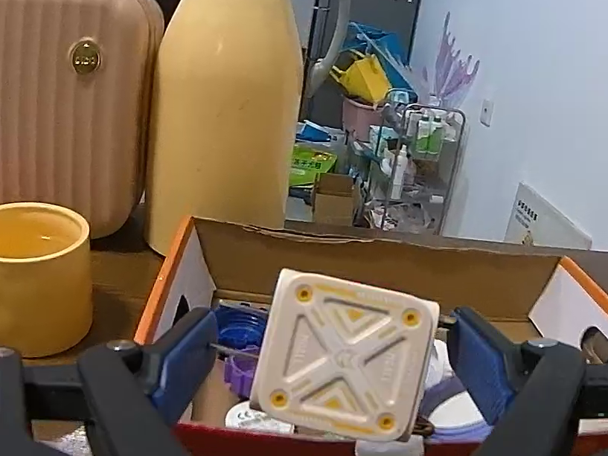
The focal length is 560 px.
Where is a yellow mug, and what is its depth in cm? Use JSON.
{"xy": [24, 281], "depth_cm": 30.1}
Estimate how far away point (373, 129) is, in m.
2.534
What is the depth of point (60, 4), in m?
0.400
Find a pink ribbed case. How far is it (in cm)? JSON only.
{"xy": [2, 103], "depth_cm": 41.6}
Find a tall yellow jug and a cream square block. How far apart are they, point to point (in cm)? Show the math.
Tall yellow jug: at (225, 103), depth ≈ 45.3 cm
Cream square block: at (348, 359), depth ≈ 12.7 cm
Difference in the image plane ≈ 14.2 cm
Depth difference = 45.3 - 12.7 = 32.6 cm
Straight-line distance = √(difference in the image plane² + depth difference²) = √(14.2² + 32.6²) = 35.6 cm
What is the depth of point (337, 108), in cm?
304.1
